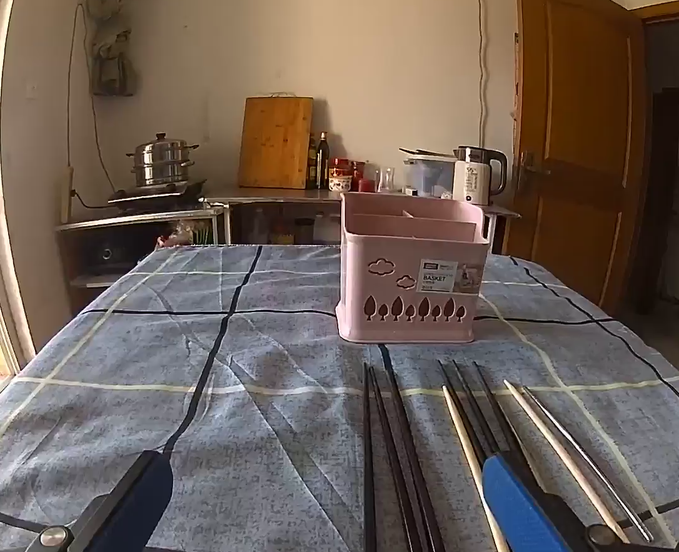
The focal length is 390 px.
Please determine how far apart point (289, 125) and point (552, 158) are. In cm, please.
about 115.3 cm
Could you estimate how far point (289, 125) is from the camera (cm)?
about 164.1 cm
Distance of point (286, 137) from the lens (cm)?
about 165.1 cm
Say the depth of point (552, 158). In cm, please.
about 142.7 cm
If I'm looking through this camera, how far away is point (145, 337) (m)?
about 0.367 m
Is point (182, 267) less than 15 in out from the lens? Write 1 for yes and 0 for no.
0
